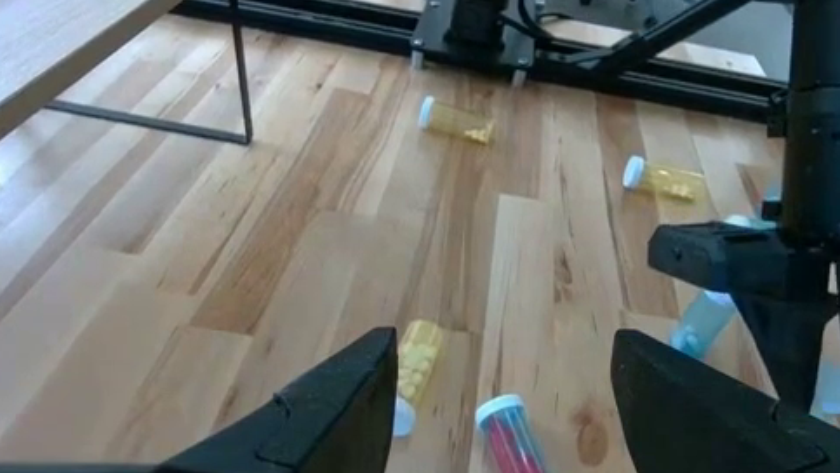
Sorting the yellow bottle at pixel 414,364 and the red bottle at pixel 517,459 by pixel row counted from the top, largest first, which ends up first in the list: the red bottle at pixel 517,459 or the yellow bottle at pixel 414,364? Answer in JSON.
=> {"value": "the red bottle"}
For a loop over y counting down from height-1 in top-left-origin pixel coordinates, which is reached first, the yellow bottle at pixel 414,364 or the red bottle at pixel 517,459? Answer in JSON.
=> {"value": "the red bottle"}
